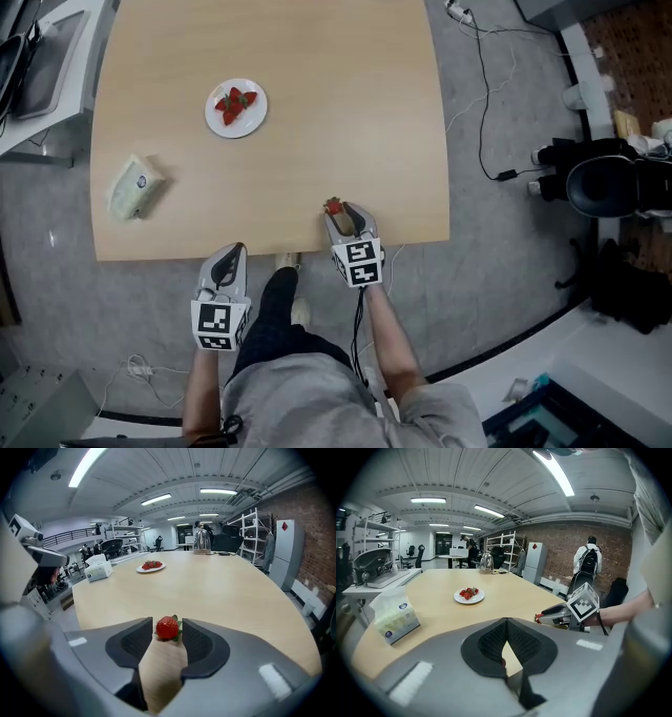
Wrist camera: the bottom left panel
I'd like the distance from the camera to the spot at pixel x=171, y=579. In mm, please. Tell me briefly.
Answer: The distance between the lens and the spot at pixel x=171, y=579 is 267 millimeters.
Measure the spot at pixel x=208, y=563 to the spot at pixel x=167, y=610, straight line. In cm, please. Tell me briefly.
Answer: From the spot at pixel x=208, y=563 to the spot at pixel x=167, y=610 it is 34.8 centimeters.
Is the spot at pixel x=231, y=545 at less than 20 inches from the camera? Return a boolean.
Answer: False
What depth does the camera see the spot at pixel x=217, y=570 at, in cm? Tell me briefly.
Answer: The distance from the camera to the spot at pixel x=217, y=570 is 29.7 centimeters.
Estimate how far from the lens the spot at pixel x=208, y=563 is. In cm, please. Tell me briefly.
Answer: From the lens, the spot at pixel x=208, y=563 is about 38.8 centimeters away.
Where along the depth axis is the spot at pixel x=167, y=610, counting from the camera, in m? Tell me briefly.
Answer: The spot at pixel x=167, y=610 has a depth from the camera of 0.151 meters.
